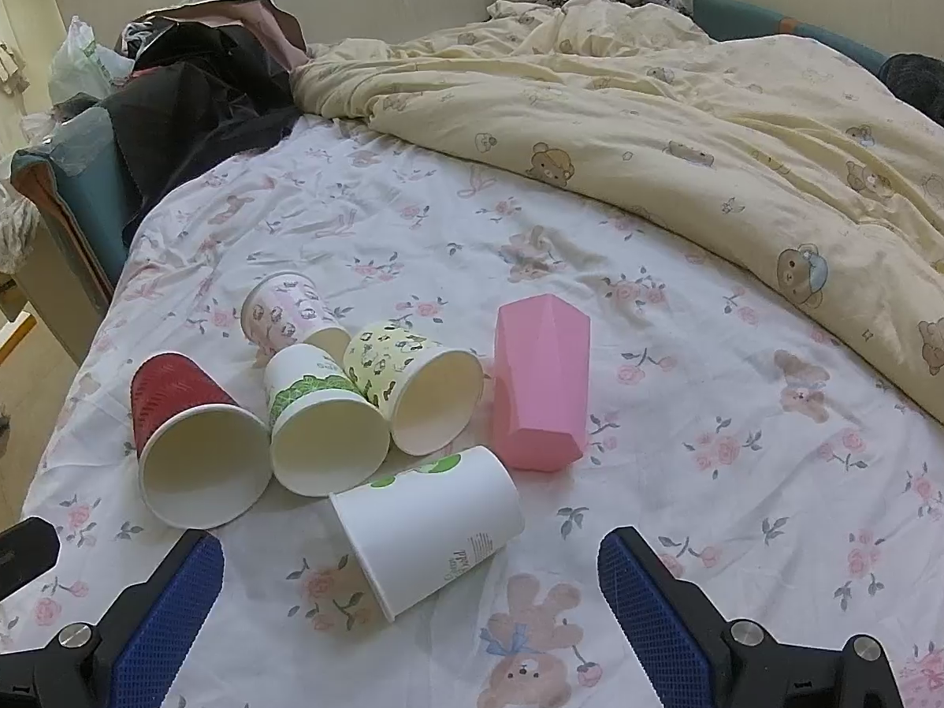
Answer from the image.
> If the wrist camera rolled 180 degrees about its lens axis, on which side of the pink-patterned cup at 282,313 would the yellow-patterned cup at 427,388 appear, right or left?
left
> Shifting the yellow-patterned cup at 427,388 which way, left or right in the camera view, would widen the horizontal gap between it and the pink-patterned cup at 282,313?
right
